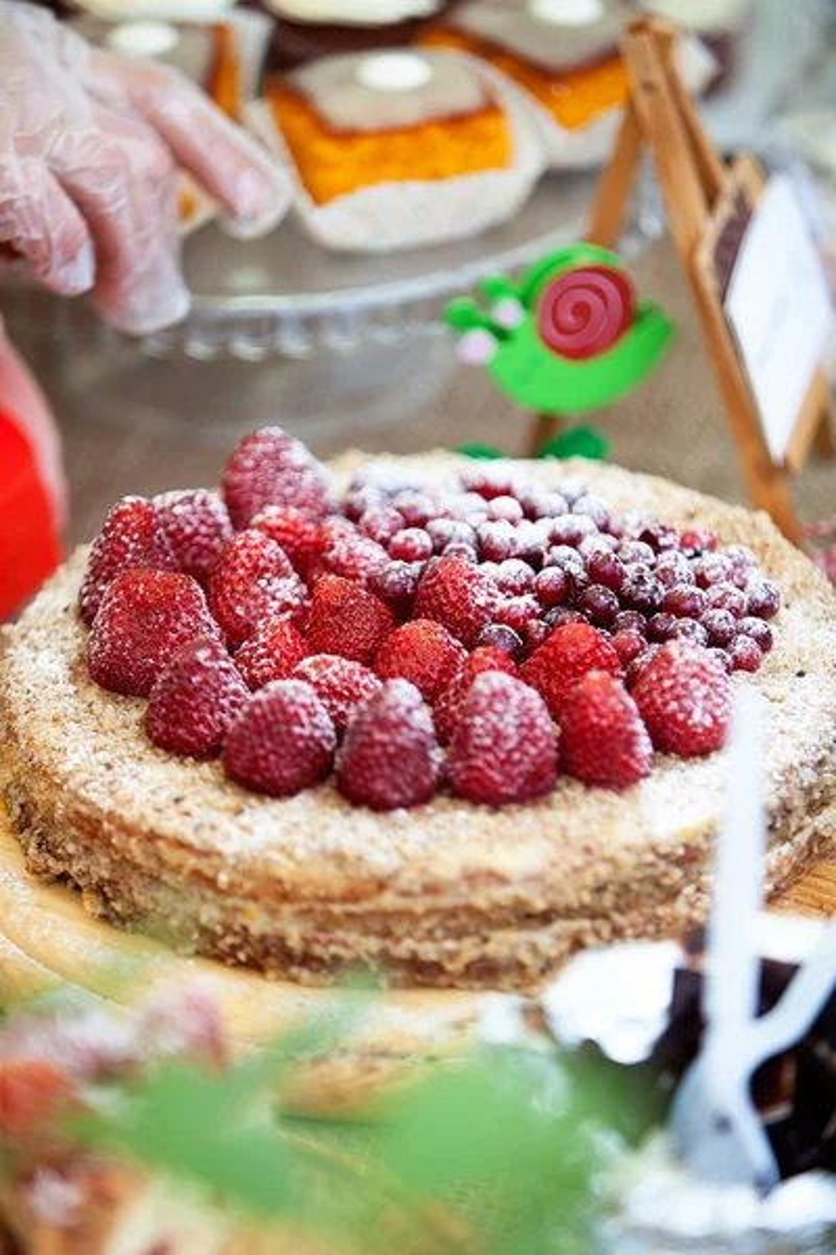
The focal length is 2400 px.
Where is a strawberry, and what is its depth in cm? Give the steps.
Location: (502, 743)
Edge pixels: (502, 672), (502, 804)
Size in the image = 804 - 672 = 132 px
Physical size ≈ 2.9 cm
Depth = focal length · physical size / size in the image = 2400 · 2.9 / 132 = 52.7 cm
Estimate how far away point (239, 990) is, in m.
0.52
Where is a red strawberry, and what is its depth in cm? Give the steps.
Location: (389, 751)
Edge pixels: (381, 810), (402, 680)
Size in the image = √((402 - 381)² + (810 - 680)²) = 132 px
Physical size ≈ 2.9 cm
Depth = focal length · physical size / size in the image = 2400 · 2.9 / 132 = 52.7 cm
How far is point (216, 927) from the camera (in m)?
0.53
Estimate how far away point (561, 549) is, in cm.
58.9
